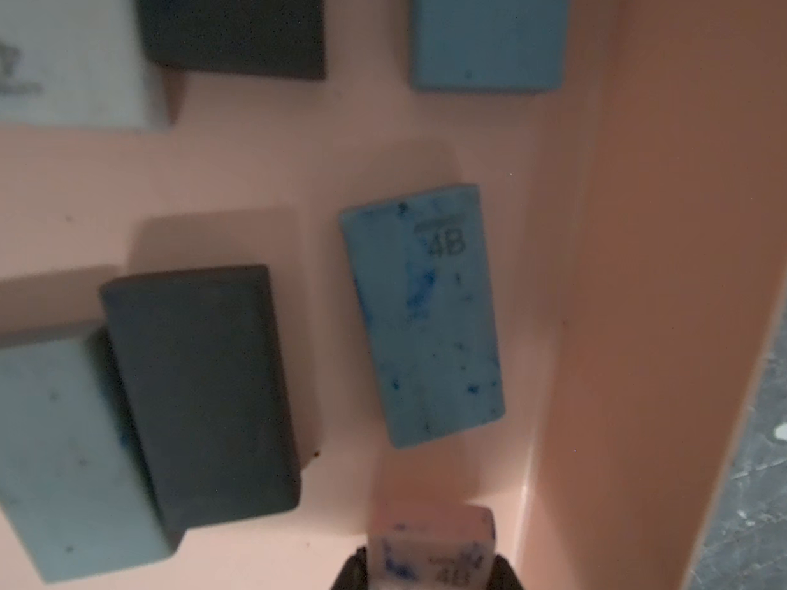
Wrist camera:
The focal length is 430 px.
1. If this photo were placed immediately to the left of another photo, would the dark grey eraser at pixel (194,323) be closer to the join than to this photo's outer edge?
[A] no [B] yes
[A]
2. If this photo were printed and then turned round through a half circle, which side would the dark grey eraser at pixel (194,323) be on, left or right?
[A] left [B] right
[B]
